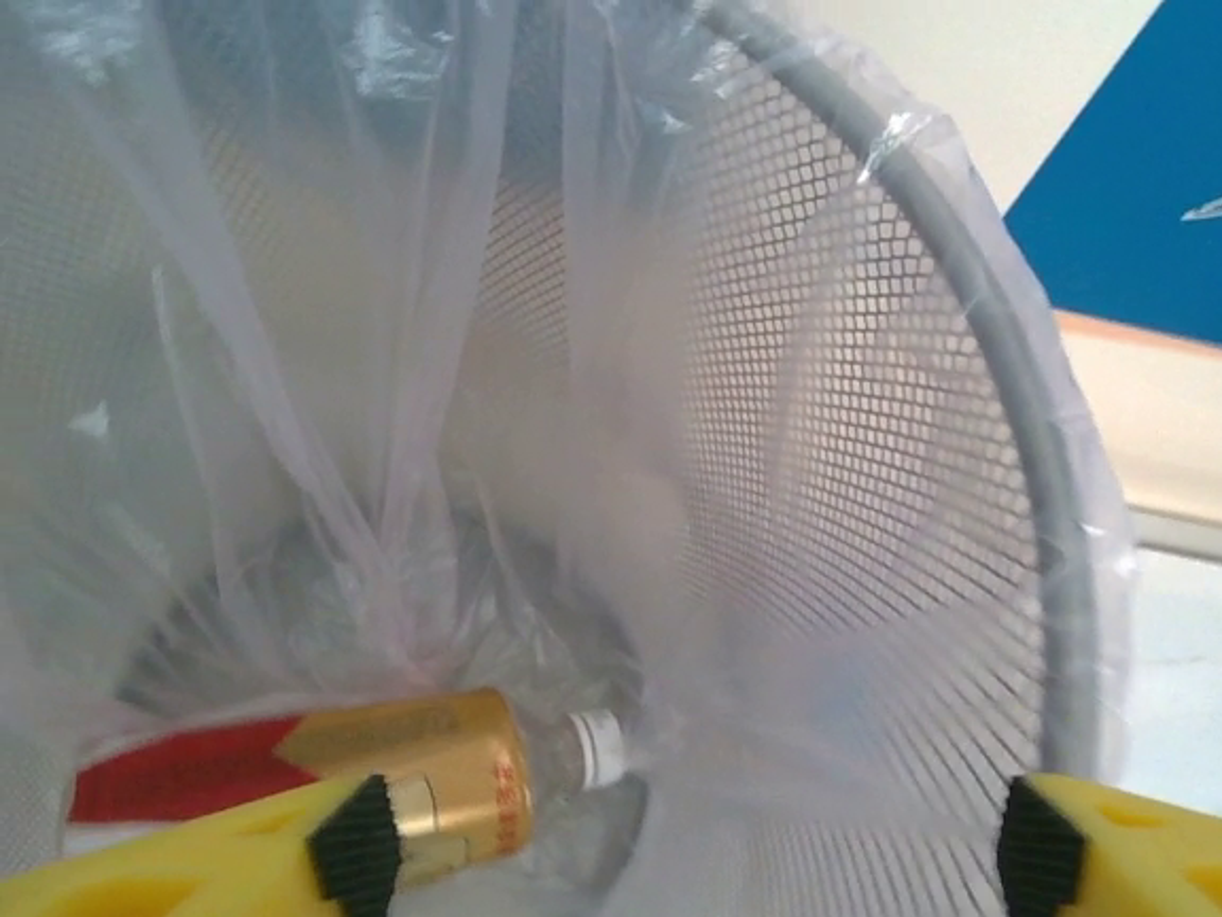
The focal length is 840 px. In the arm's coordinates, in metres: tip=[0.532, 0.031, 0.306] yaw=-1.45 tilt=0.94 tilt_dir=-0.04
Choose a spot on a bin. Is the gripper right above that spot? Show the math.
Bin: at (998, 319)
Spot straight below the gripper: (551, 906)
Gap right in the picture ≈ 0.055 m
Gap up in the picture ≈ 0.082 m
Picture right, in the arm's axes = (cos(yaw), sin(yaw)) = (cos(-1.45), sin(-1.45)) = (0.121, -0.993)
Picture up, in the arm's axes = (-sin(yaw), cos(yaw)) = (0.993, 0.121)
Move = gap right × picture right + gap up × picture up = 0.055 × (0.121, -0.993) + 0.082 × (0.993, 0.121) = (0.088, -0.045) m
New position = tip + move = (0.532, 0.031) + (0.088, -0.045) = (0.620, -0.014) m
Distance to move = √(0.088² + (-0.045)²) = 0.099 m
Lined up (within 0.02 m)? 0.099 ≥ 0.02, so no
